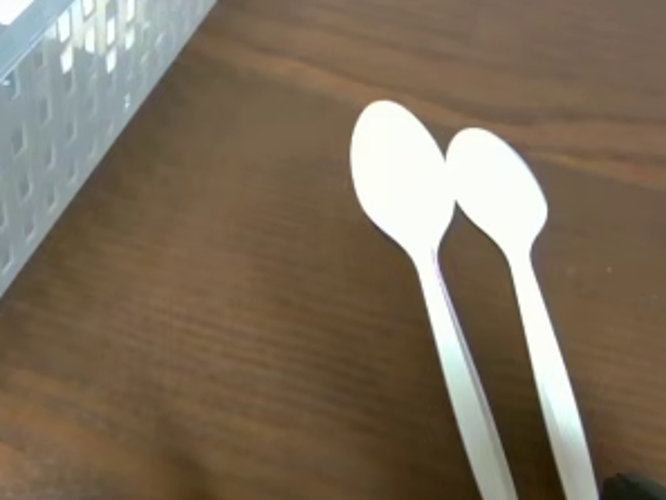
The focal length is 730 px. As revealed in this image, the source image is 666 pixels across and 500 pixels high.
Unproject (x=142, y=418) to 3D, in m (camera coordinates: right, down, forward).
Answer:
(-0.057, 0.050, 0.209)

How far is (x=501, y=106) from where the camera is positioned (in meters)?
0.329

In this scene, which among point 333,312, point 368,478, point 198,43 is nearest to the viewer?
point 368,478

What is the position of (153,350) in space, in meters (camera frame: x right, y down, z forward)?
(-0.057, 0.032, 0.223)

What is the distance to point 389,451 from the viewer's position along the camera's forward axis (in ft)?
0.722

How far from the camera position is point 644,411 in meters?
0.247

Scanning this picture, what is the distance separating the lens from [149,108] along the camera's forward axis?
0.287 meters

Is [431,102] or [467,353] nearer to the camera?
[467,353]

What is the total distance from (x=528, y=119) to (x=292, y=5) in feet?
0.393

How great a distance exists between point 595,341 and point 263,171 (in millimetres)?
132

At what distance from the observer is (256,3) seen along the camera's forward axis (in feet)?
1.119

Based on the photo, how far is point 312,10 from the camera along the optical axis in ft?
1.137

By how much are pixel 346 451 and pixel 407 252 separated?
0.081 metres

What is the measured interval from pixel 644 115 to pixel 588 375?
0.148m

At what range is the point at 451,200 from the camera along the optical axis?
28.8cm

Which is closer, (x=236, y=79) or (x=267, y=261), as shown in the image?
(x=267, y=261)

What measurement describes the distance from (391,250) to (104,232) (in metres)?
0.102

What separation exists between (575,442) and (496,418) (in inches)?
0.98

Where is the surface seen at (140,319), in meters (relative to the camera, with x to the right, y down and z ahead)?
(-0.062, 0.022, 0.229)

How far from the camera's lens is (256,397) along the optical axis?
0.726 feet

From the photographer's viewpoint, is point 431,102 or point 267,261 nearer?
point 267,261

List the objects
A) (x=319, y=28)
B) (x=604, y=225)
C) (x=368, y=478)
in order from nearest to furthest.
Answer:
(x=368, y=478) → (x=604, y=225) → (x=319, y=28)

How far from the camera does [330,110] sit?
1.004 ft
